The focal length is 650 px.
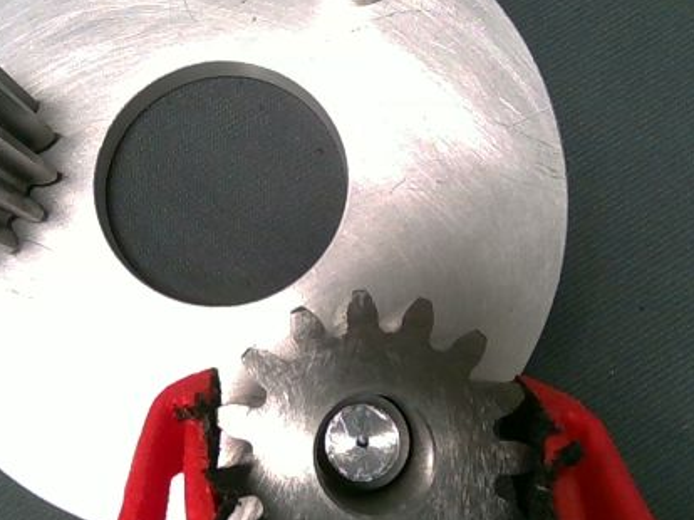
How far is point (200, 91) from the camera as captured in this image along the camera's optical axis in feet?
0.443

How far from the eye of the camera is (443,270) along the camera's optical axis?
0.127m

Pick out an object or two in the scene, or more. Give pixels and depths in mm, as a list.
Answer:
- plate (455, 165): 131 mm

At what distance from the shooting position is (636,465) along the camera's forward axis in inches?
5.05

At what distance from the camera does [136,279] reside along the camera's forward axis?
123mm

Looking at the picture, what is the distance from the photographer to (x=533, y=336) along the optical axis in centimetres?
12.8

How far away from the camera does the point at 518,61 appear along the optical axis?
0.134 m

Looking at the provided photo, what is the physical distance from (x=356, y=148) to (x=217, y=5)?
42 mm

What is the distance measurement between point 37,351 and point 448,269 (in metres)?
0.079

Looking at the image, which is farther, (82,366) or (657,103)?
(657,103)

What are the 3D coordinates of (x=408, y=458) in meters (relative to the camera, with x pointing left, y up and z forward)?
(-0.008, -0.025, 0.084)

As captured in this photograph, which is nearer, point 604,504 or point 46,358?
point 604,504

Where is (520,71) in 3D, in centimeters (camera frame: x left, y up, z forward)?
(-3.5, 3.8, 13.4)

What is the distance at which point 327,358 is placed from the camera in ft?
0.275

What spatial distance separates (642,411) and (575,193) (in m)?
0.044

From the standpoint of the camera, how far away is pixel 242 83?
0.136 meters

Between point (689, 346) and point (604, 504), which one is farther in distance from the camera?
point (689, 346)
